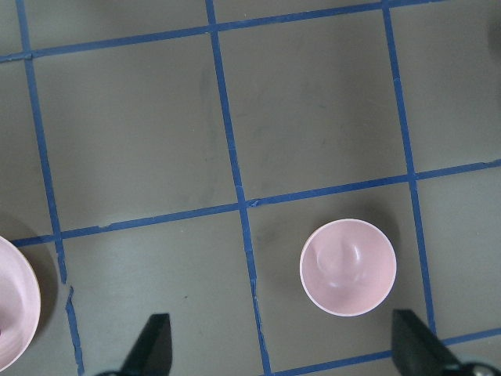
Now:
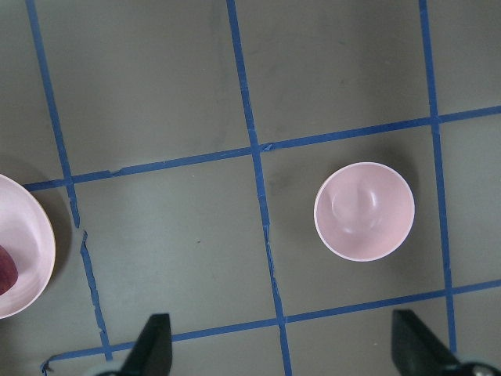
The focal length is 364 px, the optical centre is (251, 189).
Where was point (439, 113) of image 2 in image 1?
[416, 171]
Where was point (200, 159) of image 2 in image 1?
[188, 215]
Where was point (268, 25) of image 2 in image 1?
[255, 90]
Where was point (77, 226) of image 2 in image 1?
[64, 282]
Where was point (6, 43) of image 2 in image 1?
[4, 104]
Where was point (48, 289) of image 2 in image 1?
[31, 347]
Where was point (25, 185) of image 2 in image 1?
[13, 241]
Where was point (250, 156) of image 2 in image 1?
[237, 211]
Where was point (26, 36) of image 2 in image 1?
[23, 98]
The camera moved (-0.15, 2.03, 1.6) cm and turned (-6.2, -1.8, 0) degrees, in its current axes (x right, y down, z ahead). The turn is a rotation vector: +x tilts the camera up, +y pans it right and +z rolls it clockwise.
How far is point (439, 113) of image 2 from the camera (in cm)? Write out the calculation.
In image 1: (416, 171)
Lens distortion: small
With the camera's turn undone = (416, 171) rotated by (6.2, 1.8, 0) degrees = (432, 131)
Shift in y = 131 − 113 = 18 px
Pixels from centre = 131 − 189 = -58 px
Depth = (focal length × move down − pixels from centre × move ahead) / shift = (364 × 2.03 − (-58) × 1.6) / 18 = (738.92 − (-92.8)) / 18 = 831.72 / 18 = 46.2 cm
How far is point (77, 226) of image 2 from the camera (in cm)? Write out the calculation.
In image 1: (64, 282)
Lens distortion: small
With the camera's turn undone = (64, 282) rotated by (6.2, 1.8, 0) degrees = (82, 240)
Shift in y = 240 − 226 = 14 px
Pixels from centre = 240 − 189 = 51 px
Depth = (focal length × move down − pixels from centre × move ahead) / shift = (364 × 2.03 − 51 × 1.6) / 14 = (738.92 − 81.6) / 14 = 657.32 / 14 = 47.0 cm
